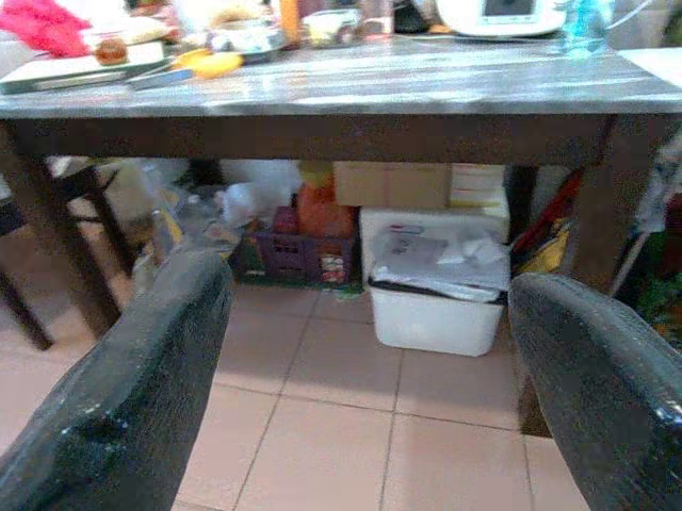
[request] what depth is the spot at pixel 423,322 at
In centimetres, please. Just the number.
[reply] 104.5
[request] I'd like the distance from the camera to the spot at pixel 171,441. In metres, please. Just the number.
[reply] 0.069
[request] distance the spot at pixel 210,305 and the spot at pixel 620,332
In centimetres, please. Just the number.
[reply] 7.2
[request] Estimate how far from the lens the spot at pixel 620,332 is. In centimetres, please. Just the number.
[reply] 7.0
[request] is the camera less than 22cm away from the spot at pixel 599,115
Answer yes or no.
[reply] no
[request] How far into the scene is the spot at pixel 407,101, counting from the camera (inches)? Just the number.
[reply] 21.2
